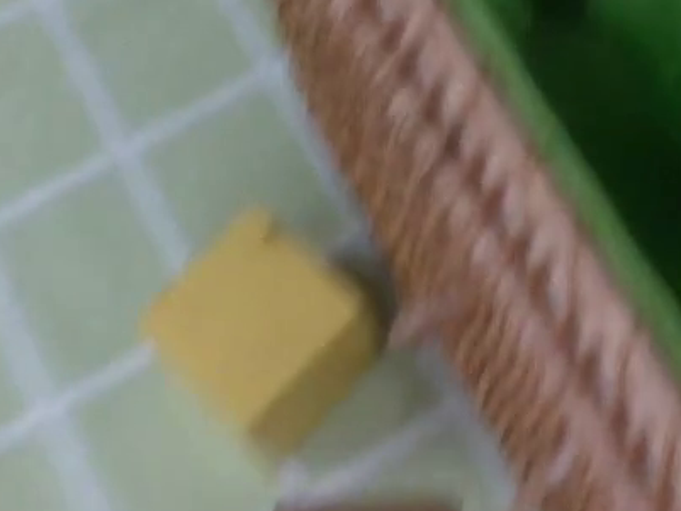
From the viewpoint of this photo, pixel x=491, y=67 is two hundred forty-nine millimetres away.
From the viewpoint of this photo, pixel x=466, y=44 is two hundred fifty millimetres away.
From the viewpoint of this photo, pixel x=211, y=260 is three hundred thirty-three millimetres away.
From the viewpoint of this photo, pixel x=413, y=160 is two hundred fifty-three millimetres away.
From the viewpoint of this photo, pixel x=659, y=107 is three hundred thirty-eight millimetres away.
From the viewpoint of this photo, pixel x=512, y=80 is two hundred forty-nine millimetres away.
The camera depth at pixel x=160, y=377 is three hundred seventy-two millimetres.
